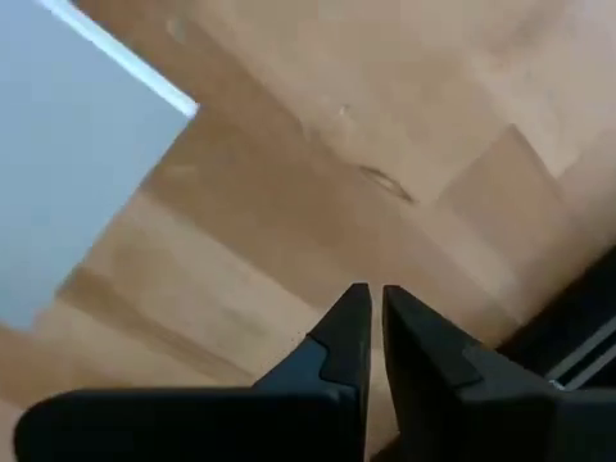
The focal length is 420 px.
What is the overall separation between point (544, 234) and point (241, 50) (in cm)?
11.9

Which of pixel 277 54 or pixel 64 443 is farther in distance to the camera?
pixel 277 54

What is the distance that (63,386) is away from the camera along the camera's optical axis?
14.2 cm

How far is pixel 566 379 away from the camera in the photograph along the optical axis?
5.90 inches

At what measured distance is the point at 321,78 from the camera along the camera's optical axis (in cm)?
11.3

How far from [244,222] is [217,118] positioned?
31 mm

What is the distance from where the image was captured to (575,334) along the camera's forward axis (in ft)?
0.480

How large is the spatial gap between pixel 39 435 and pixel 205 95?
9.1cm

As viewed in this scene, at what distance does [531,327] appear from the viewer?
0.159 metres

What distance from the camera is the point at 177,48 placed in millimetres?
105

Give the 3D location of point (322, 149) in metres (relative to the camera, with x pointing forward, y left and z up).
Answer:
(0.121, -0.004, 0.024)

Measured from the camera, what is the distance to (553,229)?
0.474 feet

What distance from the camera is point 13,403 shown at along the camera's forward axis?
0.142 m

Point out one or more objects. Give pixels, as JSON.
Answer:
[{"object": "white cover", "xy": [17, 167]}]

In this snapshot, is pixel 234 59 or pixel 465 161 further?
pixel 465 161

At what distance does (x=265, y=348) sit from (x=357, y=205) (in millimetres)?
61

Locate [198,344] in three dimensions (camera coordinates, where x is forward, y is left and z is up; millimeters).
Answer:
(143, 37, -38)

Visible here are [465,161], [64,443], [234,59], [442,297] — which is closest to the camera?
[64,443]
